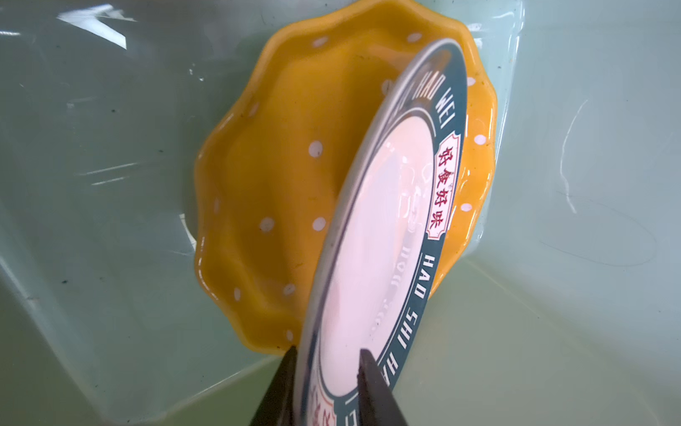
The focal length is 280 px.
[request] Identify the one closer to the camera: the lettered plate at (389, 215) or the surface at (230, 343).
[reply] The lettered plate at (389, 215).
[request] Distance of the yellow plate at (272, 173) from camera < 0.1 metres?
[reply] No.
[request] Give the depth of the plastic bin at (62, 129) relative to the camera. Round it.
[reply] 0.10 metres.
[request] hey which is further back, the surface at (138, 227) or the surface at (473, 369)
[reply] The surface at (473, 369).
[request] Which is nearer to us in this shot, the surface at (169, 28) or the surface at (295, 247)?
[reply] The surface at (169, 28).
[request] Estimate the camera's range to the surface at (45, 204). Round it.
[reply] 0.11 metres.
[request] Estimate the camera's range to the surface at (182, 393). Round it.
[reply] 0.17 metres.
